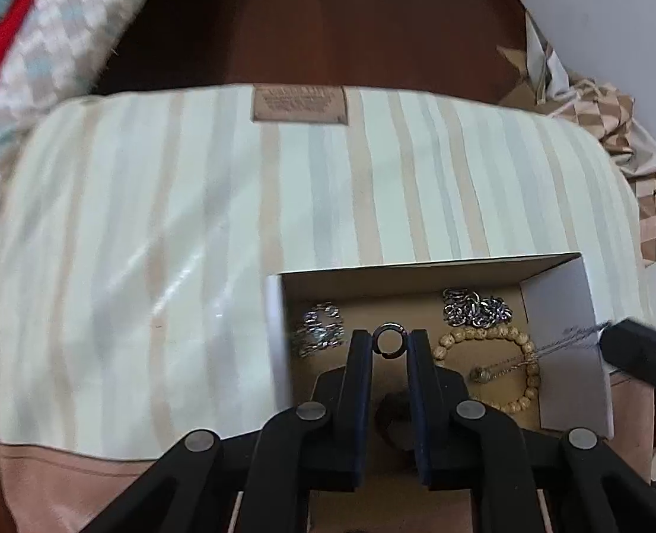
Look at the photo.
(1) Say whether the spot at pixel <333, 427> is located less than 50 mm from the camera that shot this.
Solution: no
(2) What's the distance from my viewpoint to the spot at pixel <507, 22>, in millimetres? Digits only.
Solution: 1000
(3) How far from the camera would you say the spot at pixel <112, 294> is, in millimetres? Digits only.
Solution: 213
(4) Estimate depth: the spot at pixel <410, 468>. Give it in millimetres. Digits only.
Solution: 204
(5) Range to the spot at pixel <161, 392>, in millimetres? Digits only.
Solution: 202
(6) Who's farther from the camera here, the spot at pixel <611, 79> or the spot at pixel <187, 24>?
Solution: spot at pixel <187, 24>
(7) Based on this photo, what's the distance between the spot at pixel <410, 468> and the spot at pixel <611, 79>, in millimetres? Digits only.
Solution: 1049
